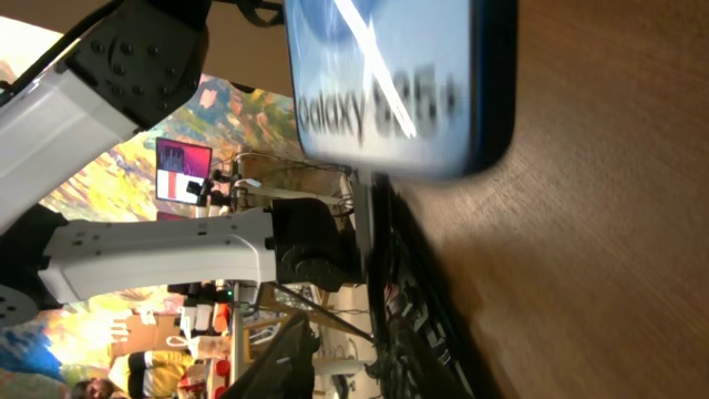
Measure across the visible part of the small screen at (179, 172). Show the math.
True size: about 40.4 cm
Edges: (175, 201), (185, 143)
Size in the image = sqrt((185 - 175)^2 + (201 - 143)^2) = 59 px
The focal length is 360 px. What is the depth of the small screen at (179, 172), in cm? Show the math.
Depth = focal length * true size / size in the image = 360 * 40.4 / 59 = 246.5 cm
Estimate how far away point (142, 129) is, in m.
0.239
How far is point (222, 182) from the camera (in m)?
2.057
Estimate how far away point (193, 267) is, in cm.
34.6
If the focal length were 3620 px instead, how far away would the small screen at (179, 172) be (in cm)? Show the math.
Depth = focal length * true size / size in the image = 3620 * 40.4 / 59 = 2478.8 cm
